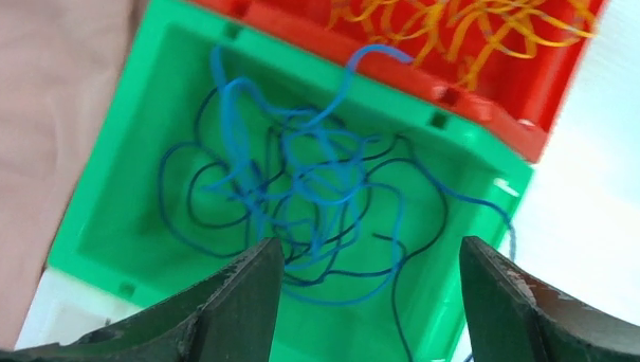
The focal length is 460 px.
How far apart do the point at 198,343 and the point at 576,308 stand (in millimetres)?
69

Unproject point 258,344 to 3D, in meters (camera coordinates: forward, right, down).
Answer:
(0.118, -0.015, 0.041)

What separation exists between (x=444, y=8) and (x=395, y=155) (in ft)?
0.256

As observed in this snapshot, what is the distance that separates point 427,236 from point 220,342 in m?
0.175

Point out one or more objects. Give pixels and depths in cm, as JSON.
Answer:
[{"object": "green plastic bin", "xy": [122, 186], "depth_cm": 20.7}]

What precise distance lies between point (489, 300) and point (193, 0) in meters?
0.156

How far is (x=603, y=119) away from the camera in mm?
235

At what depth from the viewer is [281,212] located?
0.833 feet

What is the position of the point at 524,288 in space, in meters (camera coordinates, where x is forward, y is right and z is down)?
(0.092, 0.043, 0.023)

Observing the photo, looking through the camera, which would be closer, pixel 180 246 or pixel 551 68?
pixel 551 68

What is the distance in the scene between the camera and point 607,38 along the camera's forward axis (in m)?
0.234

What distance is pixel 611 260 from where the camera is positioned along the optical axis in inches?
9.30

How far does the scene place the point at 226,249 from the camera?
10.15 inches

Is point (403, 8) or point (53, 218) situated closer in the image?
point (403, 8)

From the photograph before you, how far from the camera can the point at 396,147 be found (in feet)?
0.802

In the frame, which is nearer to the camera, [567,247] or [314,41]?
[314,41]

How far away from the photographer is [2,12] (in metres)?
0.273

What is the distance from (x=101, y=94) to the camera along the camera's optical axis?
0.820 feet
